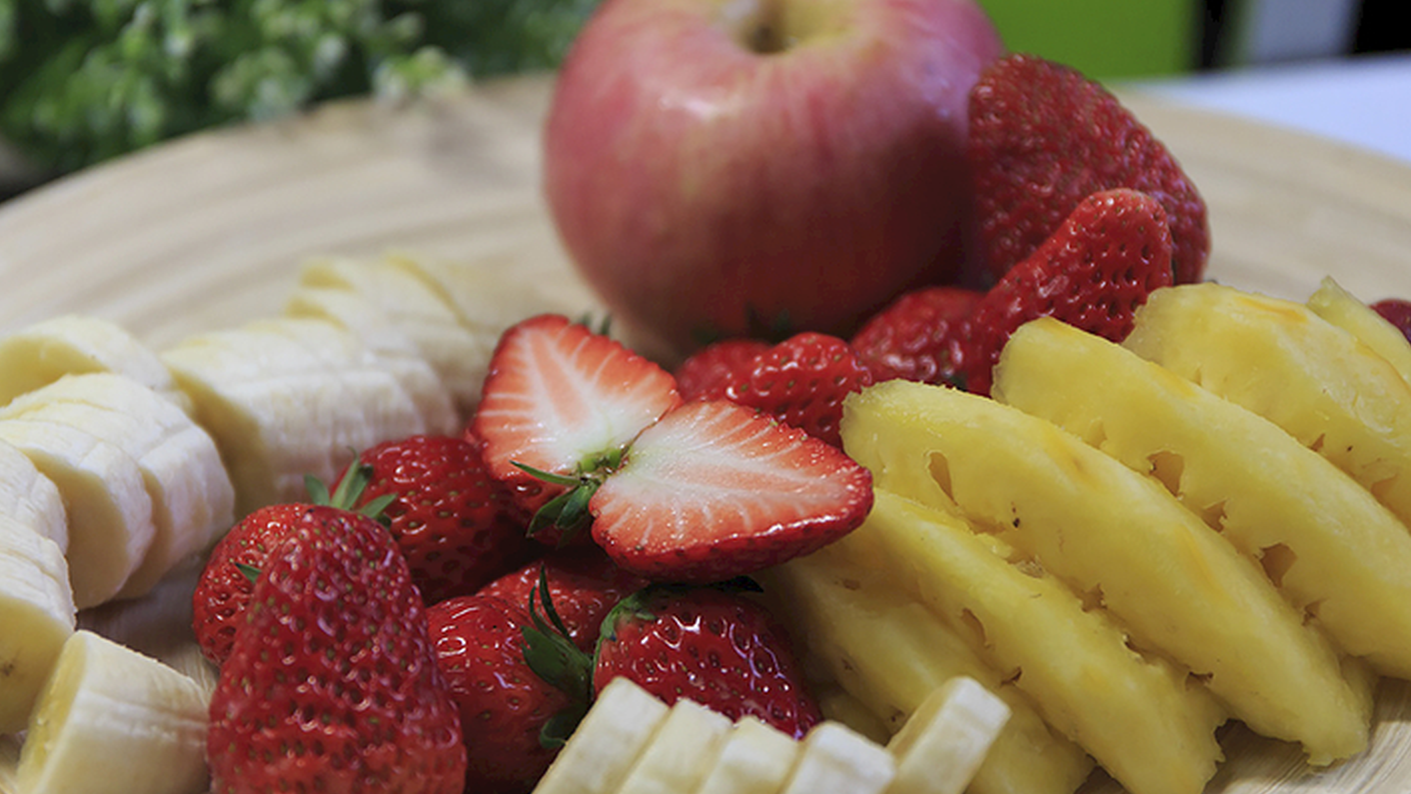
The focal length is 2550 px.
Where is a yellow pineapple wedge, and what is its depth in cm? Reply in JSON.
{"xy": [1118, 557], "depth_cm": 35.6}
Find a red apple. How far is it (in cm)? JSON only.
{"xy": [764, 133], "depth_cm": 44.8}
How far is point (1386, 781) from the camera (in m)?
0.357
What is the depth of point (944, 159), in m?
0.457
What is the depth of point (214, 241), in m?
0.500
